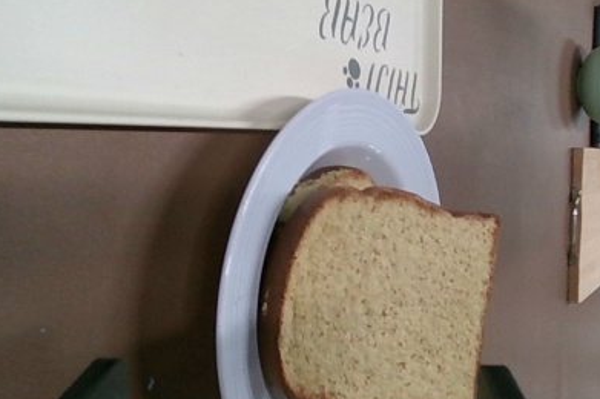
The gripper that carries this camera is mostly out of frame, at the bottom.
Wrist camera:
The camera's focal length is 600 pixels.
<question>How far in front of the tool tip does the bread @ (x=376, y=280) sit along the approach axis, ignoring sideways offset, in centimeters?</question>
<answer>Around 12.8 centimeters forward.</answer>
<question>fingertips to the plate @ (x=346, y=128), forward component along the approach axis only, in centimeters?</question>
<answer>The plate @ (x=346, y=128): 16.4 centimeters.</answer>
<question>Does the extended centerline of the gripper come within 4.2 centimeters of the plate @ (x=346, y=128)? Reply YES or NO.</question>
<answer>NO.</answer>
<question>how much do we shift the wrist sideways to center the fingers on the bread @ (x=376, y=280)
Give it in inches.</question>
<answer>About 1.1 inches right.</answer>
